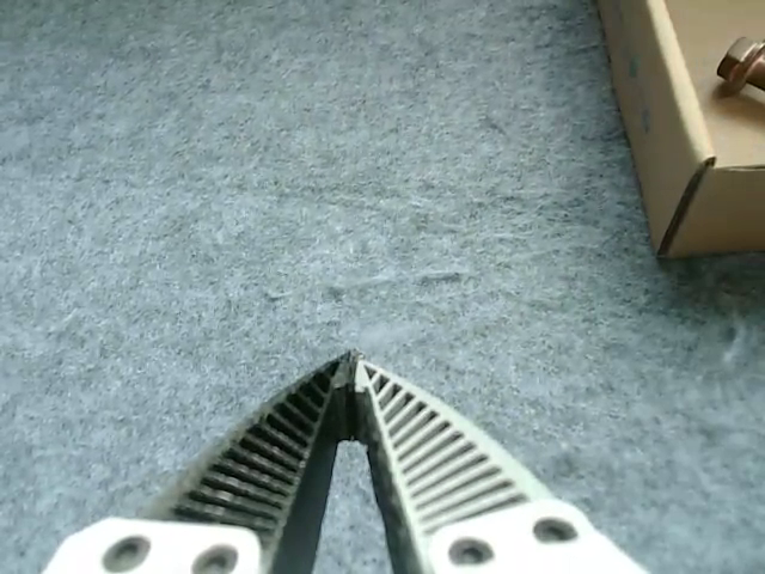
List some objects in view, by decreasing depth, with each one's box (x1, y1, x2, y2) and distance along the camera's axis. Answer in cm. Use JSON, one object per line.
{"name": "metal bolt", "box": [717, 37, 765, 93], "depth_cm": 18.4}
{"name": "brown cardboard box", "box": [598, 0, 765, 257], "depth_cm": 13.8}

